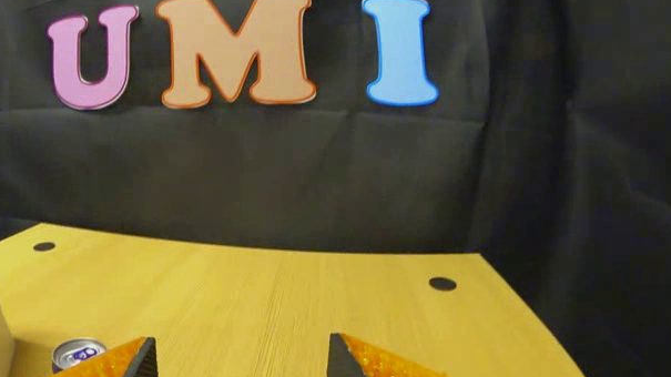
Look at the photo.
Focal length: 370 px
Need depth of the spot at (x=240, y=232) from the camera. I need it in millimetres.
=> 785 millimetres
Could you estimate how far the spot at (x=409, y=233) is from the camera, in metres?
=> 0.799 metres
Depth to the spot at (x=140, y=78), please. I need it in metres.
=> 0.724 metres
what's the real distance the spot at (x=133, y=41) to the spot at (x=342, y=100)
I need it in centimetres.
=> 51.6 centimetres
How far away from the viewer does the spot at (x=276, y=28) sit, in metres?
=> 0.723 metres
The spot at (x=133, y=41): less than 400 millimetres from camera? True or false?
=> False
